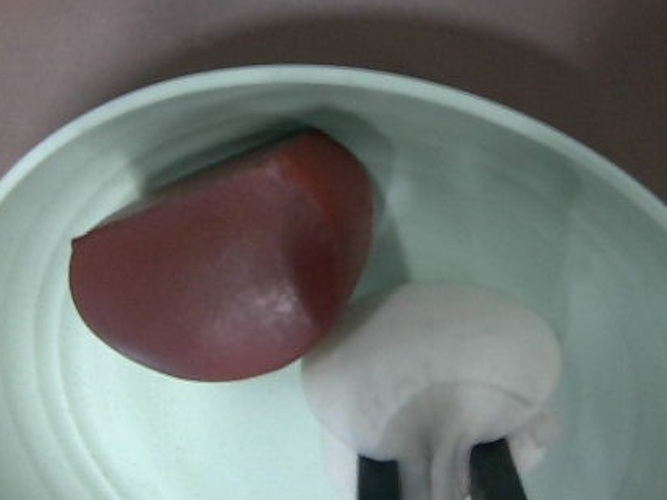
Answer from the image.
the pale green plate at pixel 659,363 range from camera: 17 cm.
closer: the reddish-brown bun at pixel 225,258 or pixel 573,497: The reddish-brown bun at pixel 225,258.
camera-to-pixel 585,497 distance: 20 cm.
the white bun at pixel 434,371 camera distance: 15 cm.
pixel 60,34 camera distance: 17 cm.
direct distance pixel 242,109–the pale green plate at pixel 659,363: 11 cm.
pixel 538,246 depth (from camera): 17 cm.
